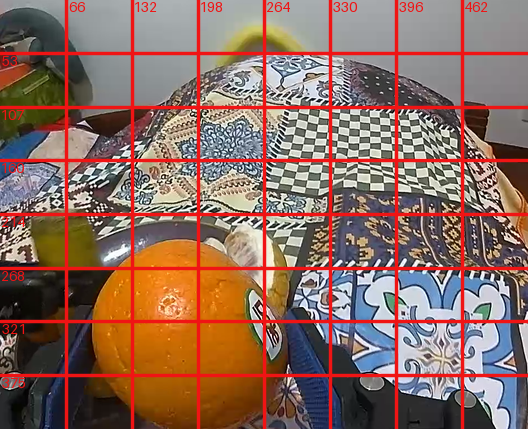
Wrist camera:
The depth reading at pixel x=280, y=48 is 1266 mm.
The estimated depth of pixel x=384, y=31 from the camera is 1150 mm.
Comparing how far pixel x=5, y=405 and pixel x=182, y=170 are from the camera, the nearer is pixel x=5, y=405.
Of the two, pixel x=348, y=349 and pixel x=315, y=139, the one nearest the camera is pixel x=348, y=349.
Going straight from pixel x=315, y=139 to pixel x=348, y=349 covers 307 mm.
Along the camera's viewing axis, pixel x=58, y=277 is 128 mm out.
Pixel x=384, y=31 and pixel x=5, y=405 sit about 1442 mm from each other.
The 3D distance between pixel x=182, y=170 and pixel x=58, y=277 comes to 293 mm.
